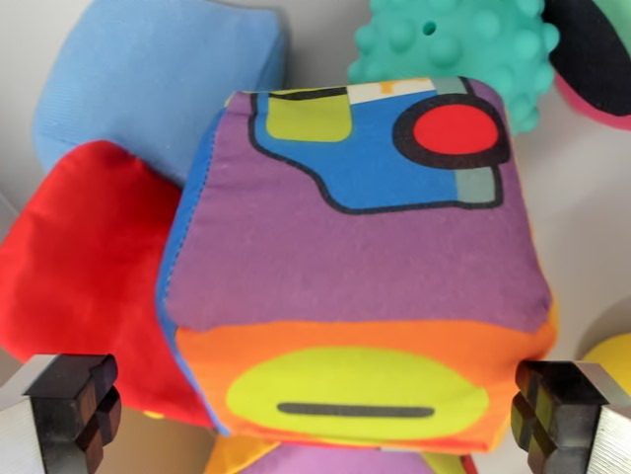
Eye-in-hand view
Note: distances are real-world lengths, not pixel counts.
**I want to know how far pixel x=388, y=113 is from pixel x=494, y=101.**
Somewhere around 27 mm.

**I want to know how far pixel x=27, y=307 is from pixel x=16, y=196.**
Somewhere around 111 mm.

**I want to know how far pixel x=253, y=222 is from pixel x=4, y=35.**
Somewhere around 166 mm.

